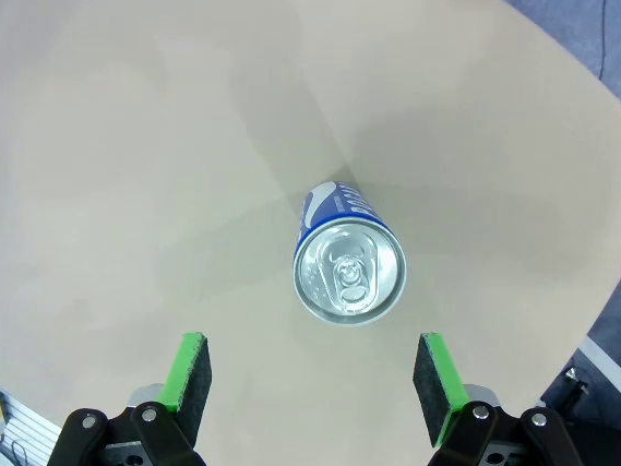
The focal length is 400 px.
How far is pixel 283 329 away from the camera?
329mm

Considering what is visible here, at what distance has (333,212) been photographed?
0.623 ft

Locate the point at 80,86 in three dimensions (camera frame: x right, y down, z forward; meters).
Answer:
(-0.197, -0.127, 0.285)

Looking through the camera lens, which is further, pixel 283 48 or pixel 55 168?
pixel 55 168

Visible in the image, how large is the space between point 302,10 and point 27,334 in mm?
417

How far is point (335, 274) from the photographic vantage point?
0.606 ft

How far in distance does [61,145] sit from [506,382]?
0.477 m

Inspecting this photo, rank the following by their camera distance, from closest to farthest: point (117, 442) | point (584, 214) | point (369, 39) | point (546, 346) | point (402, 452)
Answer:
point (117, 442) → point (369, 39) → point (584, 214) → point (546, 346) → point (402, 452)

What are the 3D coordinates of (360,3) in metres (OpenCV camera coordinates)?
(0.037, -0.176, 0.267)

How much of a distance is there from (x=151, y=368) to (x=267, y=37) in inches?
12.25

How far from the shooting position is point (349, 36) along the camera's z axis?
0.273 metres

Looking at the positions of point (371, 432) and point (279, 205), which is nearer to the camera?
point (279, 205)

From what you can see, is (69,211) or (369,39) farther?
(69,211)

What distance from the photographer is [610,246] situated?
30.7 cm

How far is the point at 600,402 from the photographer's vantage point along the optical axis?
4.500 feet

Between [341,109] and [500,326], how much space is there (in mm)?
237

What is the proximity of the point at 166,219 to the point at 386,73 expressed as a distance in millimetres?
208

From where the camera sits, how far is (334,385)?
1.129ft

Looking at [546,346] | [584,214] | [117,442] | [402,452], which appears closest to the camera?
[117,442]

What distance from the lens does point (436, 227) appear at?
0.305 m

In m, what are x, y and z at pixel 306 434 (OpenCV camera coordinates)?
(-0.005, 0.202, 0.361)

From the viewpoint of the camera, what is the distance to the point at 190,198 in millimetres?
304

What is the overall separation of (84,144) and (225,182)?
5.23 inches
